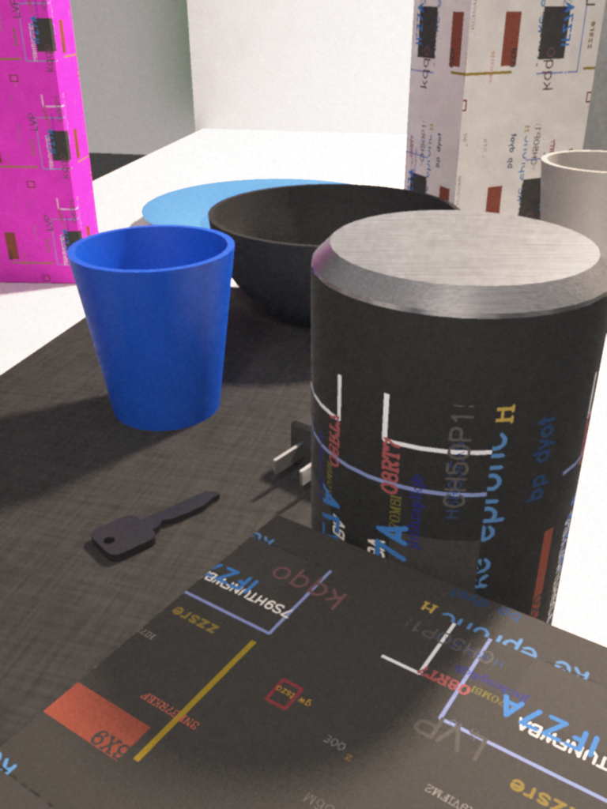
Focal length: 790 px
distance camera the key at <142, 532>
Reply in plain English. Somewhere near 27.6 cm.
Which object, the surface at <559, 190> or the cup at <157, 319>, has more distance to the camera? Reply in plain English. I think the surface at <559, 190>.
Compare the depth of the surface at <440, 524> and the surface at <313, 773>; which is closer to the camera? Reply in plain English. I'd say the surface at <313, 773>.
How far away from the viewer does the can at <456, 394> sit? Reply in plain English. It's 15.4 cm away.
Tell me the distance from the viewpoint to the surface at <176, 306>. Reply in plain English. 31.4 cm, roughly.
